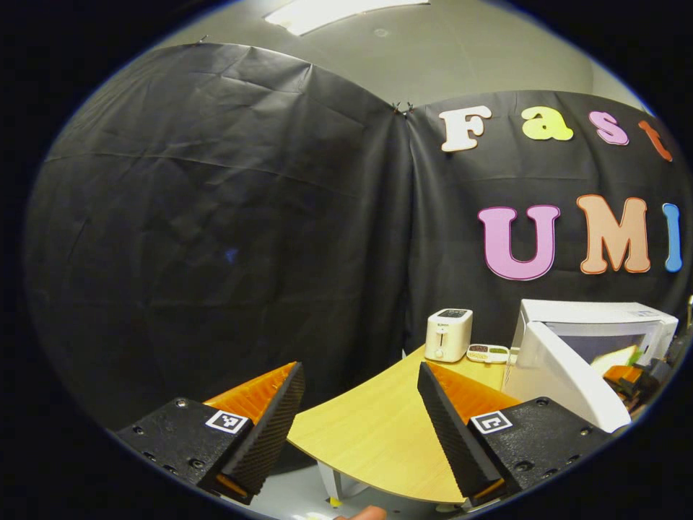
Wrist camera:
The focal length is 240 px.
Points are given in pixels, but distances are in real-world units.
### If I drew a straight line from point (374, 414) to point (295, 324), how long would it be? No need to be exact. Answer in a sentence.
The distance is about 0.33 m.

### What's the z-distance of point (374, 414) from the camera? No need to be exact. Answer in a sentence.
That's 0.37 m.

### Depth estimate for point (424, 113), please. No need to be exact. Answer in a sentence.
It's 1.00 m away.

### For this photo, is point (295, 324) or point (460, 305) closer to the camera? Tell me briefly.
Going with point (295, 324).

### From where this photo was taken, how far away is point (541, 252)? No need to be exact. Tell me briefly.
Depth: 0.58 m.

